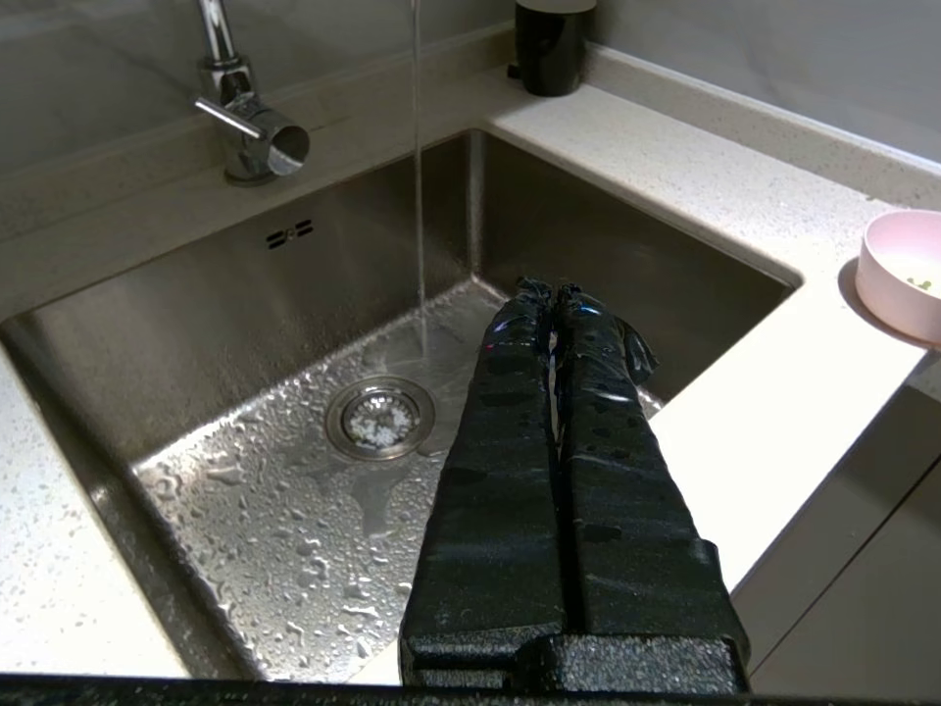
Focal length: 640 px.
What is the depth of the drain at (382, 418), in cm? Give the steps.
Real size ≈ 11.3 cm
Endpoints: (326, 418), (433, 418)
Size in pixels = 433 - 326 = 107 px
Distance = focal length * real size / size in pixels = 640 * 11.3 / 107 = 67.6 cm
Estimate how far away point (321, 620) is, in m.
0.533
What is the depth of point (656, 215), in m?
0.599
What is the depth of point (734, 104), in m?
0.657
